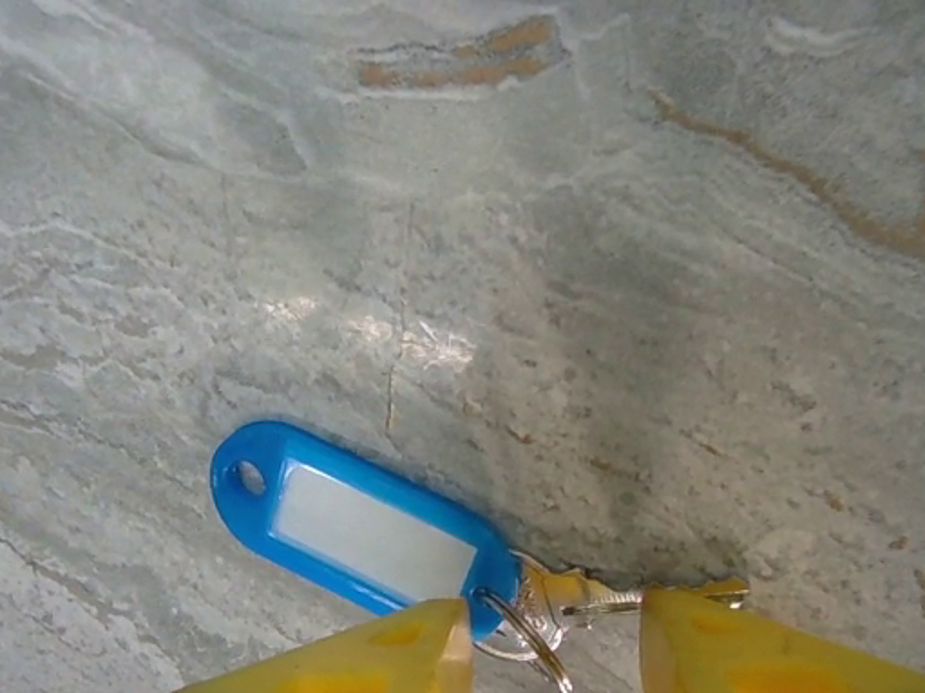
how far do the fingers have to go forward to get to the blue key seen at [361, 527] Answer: 0.015 m
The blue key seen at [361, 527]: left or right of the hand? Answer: left
